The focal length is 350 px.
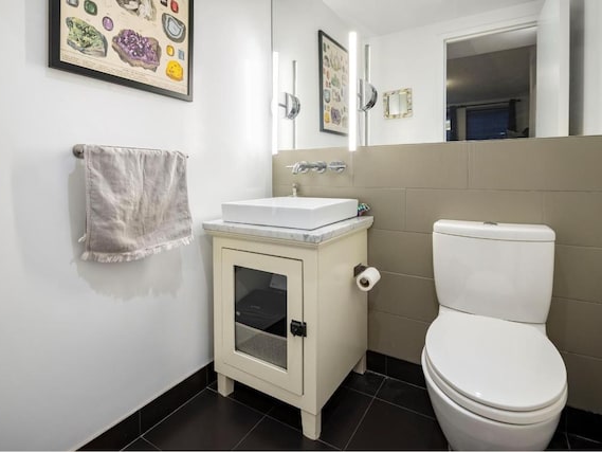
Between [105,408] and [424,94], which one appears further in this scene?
[424,94]

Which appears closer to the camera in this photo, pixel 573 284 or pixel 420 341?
pixel 573 284

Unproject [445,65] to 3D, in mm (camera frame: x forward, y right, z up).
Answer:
(1708, 697, 775)

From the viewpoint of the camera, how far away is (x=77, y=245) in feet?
3.66

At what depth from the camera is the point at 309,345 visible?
132cm

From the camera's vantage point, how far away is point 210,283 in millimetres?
1654

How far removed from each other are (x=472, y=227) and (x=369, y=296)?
619 mm

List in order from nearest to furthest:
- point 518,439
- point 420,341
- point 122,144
point 518,439 < point 122,144 < point 420,341

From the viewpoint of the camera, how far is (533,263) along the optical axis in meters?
1.30

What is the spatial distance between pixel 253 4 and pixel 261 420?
2.01 m

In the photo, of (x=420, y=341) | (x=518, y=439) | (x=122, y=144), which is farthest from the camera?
(x=420, y=341)

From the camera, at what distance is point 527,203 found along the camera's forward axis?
1.41 m

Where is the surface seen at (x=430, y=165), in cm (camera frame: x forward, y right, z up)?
(158, 57, 27)

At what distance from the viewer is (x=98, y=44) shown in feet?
3.64

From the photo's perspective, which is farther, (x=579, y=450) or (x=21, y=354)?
(x=579, y=450)

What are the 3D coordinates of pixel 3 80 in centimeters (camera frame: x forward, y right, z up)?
(92, -81, 39)

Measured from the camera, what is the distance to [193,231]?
4.98 ft

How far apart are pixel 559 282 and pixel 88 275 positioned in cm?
174

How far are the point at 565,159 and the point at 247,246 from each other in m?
1.26

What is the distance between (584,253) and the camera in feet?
4.43

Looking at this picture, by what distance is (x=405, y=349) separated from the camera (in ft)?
5.66

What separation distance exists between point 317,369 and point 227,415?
483mm

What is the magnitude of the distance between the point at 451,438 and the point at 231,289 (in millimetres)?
952
